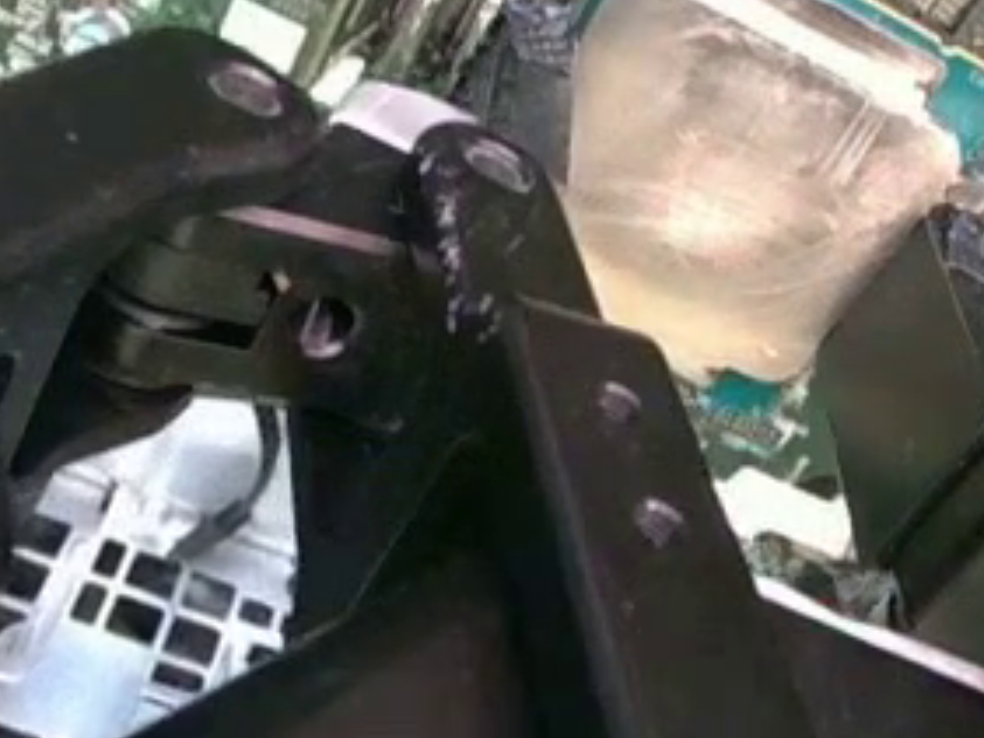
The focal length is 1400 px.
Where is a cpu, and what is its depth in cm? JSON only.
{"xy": [754, 162], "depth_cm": 14.4}
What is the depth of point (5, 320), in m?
0.079
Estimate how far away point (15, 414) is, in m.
0.088
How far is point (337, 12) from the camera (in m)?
0.198
